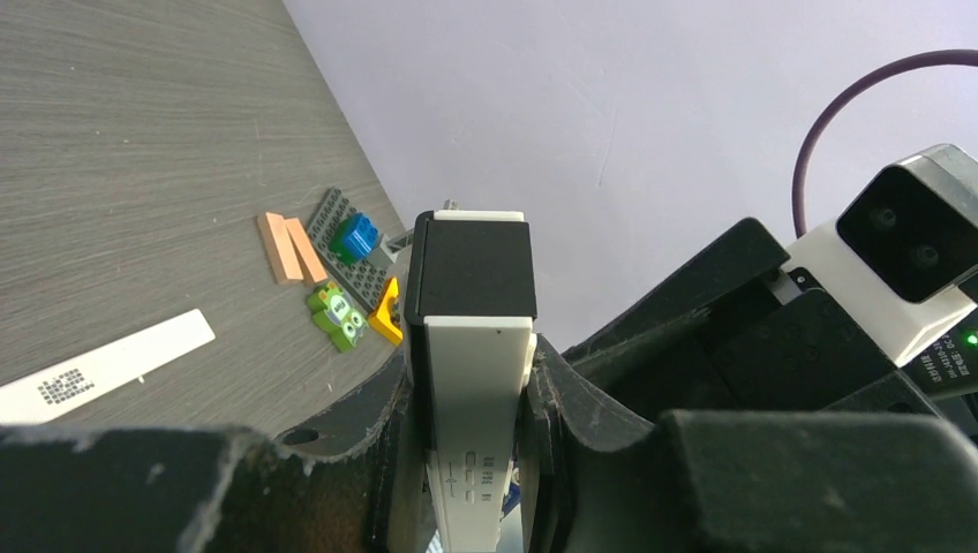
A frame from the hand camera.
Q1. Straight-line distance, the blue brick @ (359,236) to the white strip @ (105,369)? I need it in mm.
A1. 309 mm

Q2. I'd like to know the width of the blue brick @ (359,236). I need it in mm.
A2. 60 mm

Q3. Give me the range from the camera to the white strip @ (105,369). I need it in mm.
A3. 320 mm

